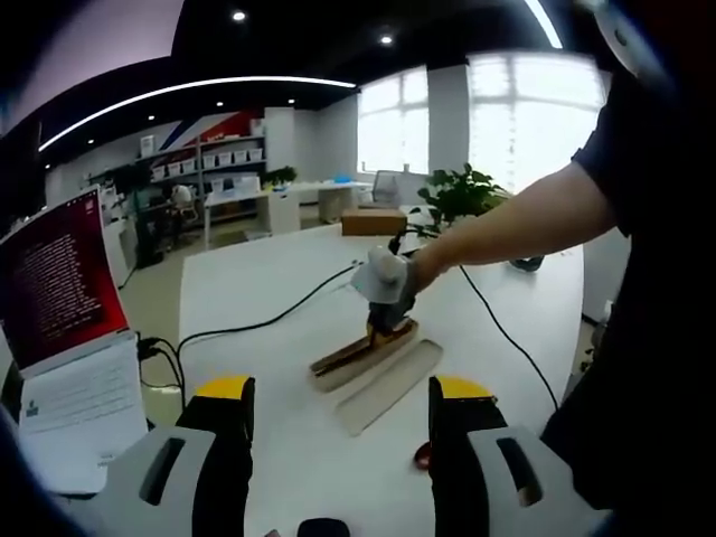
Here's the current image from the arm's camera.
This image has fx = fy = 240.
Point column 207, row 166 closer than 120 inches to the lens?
No.
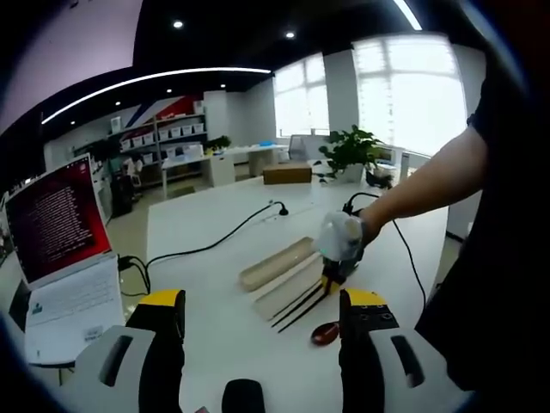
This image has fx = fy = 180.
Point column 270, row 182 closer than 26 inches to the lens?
No.
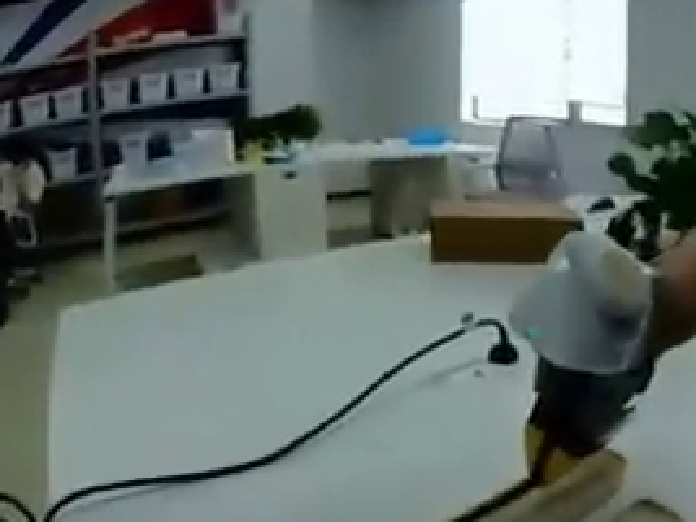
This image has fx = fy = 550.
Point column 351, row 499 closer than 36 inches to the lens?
Yes.
